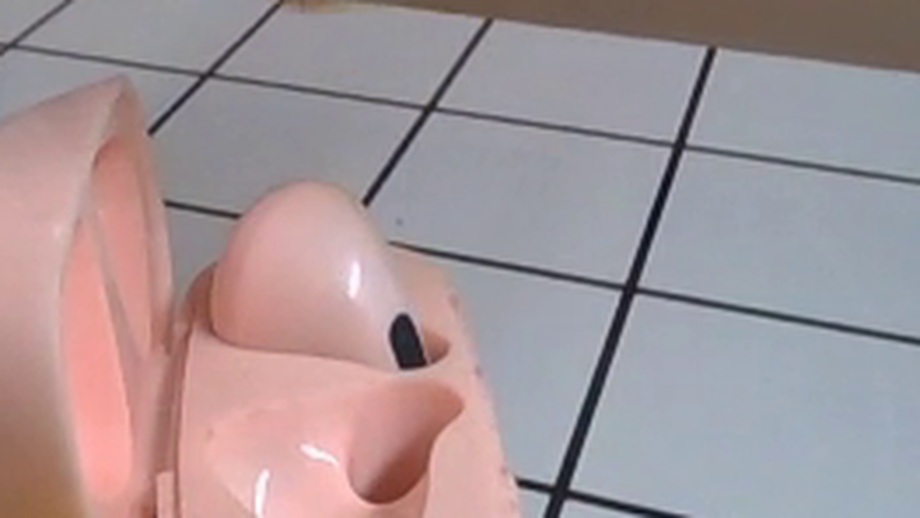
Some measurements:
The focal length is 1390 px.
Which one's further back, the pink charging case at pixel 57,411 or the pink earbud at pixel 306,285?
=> pink earbud
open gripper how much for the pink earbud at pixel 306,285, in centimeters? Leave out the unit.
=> 1.2
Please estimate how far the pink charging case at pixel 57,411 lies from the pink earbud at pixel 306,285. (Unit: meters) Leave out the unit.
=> 0.028
